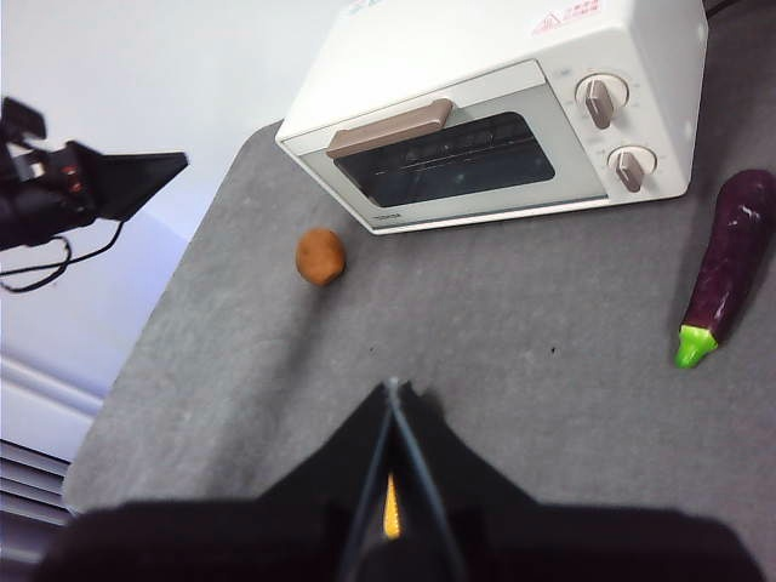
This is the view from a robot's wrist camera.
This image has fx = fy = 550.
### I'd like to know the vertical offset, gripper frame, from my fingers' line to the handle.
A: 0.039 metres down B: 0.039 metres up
B

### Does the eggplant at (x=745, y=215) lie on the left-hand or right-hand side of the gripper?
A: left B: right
B

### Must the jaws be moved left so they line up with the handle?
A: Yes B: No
B

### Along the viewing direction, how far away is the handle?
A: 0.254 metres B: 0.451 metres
B

